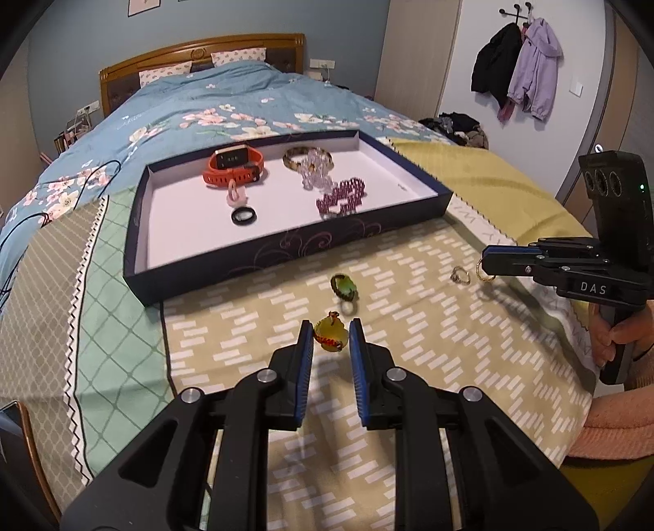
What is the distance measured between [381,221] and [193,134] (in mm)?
514

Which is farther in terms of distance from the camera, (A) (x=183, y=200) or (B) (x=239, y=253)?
(A) (x=183, y=200)

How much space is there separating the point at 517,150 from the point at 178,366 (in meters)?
1.90

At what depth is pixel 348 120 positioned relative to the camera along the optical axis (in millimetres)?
794

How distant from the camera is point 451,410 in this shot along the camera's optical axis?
0.06m

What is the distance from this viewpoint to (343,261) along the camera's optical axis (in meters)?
0.19

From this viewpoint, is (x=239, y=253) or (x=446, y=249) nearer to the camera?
(x=239, y=253)

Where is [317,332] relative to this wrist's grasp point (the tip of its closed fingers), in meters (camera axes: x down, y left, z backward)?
(0.000, 0.006, 0.006)

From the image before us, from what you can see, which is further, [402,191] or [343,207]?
[402,191]

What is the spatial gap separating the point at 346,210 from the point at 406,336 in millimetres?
131

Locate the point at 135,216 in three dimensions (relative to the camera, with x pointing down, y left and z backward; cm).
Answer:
(-4.0, 16.7, -16.6)

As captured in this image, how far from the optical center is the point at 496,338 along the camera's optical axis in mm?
156

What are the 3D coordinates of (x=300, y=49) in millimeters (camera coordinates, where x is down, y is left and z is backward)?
(-1870, 255, -1599)

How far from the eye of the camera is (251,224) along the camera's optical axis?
0.21 meters

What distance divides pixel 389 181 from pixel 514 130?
1.64m

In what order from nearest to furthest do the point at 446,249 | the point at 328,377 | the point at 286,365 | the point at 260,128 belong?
the point at 286,365
the point at 328,377
the point at 446,249
the point at 260,128

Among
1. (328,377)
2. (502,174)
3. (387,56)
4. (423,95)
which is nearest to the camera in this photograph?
(328,377)

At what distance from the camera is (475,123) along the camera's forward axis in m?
1.35

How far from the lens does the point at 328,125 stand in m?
0.72

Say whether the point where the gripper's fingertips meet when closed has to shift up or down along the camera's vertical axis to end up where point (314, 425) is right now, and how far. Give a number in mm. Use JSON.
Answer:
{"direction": "down", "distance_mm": 49}

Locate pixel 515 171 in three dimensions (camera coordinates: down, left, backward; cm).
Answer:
(-21.3, -43.0, -43.6)

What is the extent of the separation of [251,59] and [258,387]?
2.13 metres

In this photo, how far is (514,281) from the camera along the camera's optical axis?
200 millimetres

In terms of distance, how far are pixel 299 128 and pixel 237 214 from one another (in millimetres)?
540

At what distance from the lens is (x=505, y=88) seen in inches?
38.31

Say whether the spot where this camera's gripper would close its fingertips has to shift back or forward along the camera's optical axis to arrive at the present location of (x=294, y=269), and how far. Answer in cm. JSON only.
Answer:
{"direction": "forward", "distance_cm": 5.3}

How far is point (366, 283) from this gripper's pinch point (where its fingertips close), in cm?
6.2
